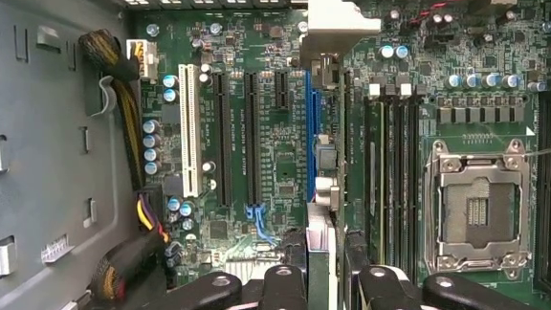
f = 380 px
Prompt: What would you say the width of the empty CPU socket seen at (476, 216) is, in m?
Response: About 0.077 m.

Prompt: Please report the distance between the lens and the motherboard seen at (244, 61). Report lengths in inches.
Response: That's 9.9 in.

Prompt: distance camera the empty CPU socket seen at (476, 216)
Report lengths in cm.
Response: 26.5 cm, roughly.

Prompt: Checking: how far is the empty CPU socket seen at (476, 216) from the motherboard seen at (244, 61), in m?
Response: About 0.195 m apart.

